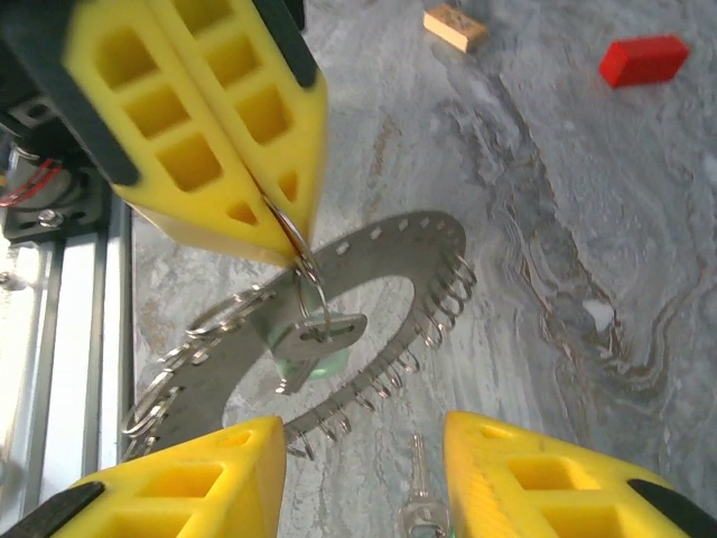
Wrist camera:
[request] From the camera's view, the key at (421, 512) is on which side of the red block at (643, 61): right or left?
[reply] Left.
[request] The arm must reach the red block at (643, 61), starting from the tan block at (444, 21); which direction across the image is that, right or left?
[reply] Right.
